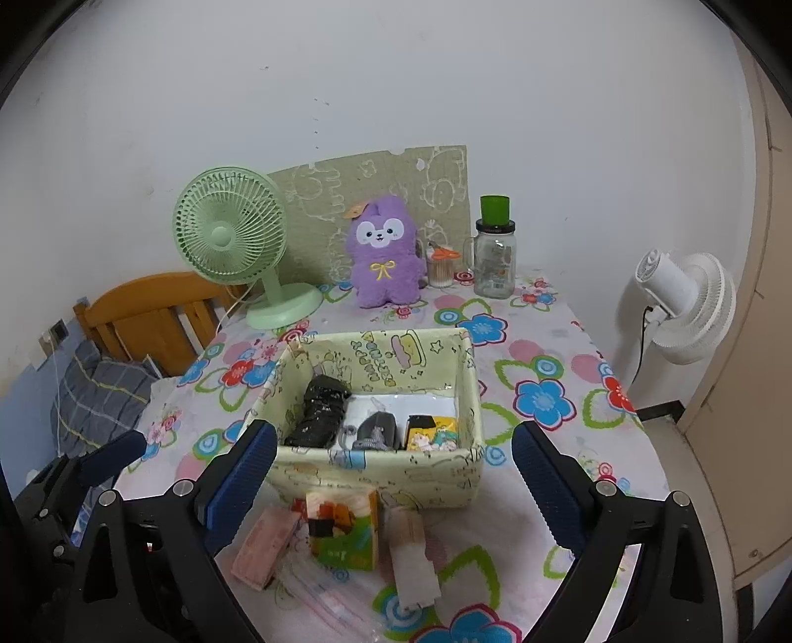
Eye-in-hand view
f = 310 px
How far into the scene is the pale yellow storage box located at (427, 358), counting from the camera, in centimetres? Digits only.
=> 33
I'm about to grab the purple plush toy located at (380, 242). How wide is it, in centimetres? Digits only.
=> 12
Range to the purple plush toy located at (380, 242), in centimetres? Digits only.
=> 54
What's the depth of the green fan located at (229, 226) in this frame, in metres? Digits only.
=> 0.41
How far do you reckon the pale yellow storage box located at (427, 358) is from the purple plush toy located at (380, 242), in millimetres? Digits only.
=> 301
